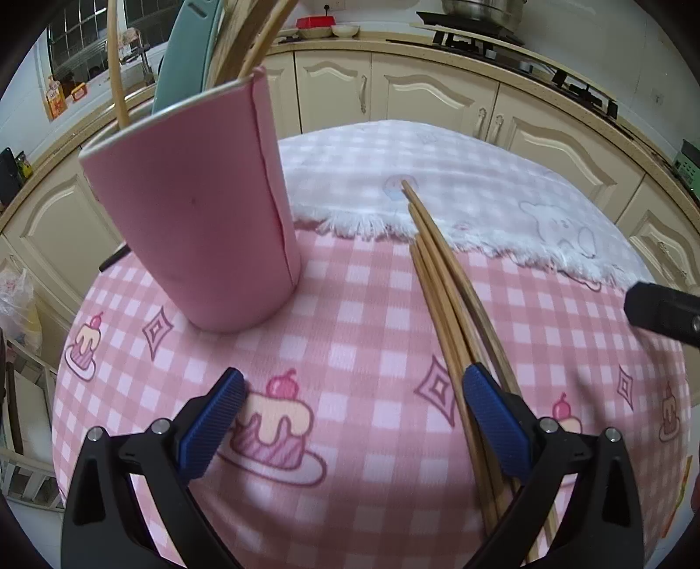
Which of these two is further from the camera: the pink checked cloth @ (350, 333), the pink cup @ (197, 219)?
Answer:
It would be the pink checked cloth.
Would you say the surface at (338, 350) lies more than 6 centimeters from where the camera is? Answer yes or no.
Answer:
Yes.
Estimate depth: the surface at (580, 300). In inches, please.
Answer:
Around 5.5 inches.
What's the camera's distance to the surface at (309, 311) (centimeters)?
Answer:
It's 13.7 centimeters away.
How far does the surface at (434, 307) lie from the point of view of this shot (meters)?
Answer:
Approximately 0.136 meters.
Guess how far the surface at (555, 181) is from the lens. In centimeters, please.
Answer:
21.9 centimeters.
